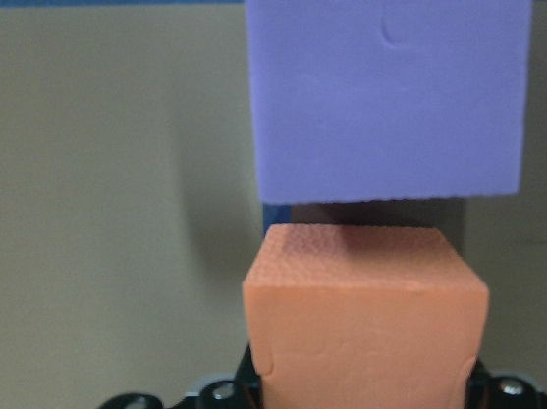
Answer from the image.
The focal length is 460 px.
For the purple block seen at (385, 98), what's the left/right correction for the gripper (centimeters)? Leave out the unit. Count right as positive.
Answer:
0.3
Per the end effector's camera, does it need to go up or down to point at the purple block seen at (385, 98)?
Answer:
up
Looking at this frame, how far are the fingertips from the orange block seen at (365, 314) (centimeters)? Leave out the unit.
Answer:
5.3
